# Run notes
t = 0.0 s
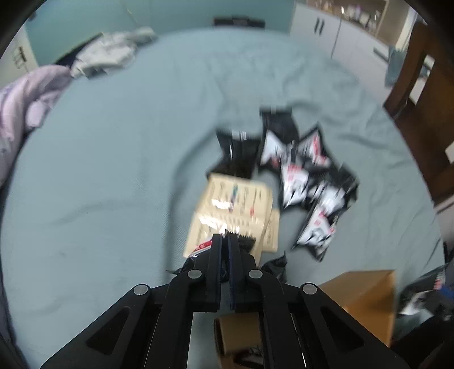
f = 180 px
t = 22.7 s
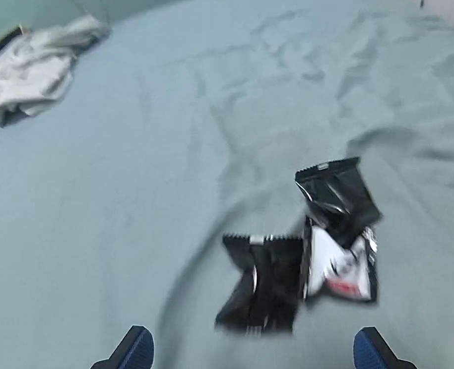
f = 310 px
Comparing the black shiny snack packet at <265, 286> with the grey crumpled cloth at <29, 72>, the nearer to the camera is the black shiny snack packet.
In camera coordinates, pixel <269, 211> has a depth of two hundred thirty-four millimetres.
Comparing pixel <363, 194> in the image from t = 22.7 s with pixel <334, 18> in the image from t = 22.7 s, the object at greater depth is pixel <334, 18> in the image from t = 22.7 s.
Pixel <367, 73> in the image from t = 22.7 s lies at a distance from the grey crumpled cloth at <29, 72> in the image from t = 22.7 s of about five hundred thirty-nine millimetres.
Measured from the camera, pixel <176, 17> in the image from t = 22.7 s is five hundred sixty-three millimetres away.
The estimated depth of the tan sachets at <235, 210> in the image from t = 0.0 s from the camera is one hundred seventy-four millimetres.
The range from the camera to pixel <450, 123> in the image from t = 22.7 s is two hundred seventy-three millimetres.
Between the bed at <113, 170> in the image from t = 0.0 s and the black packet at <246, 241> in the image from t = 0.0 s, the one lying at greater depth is the bed.
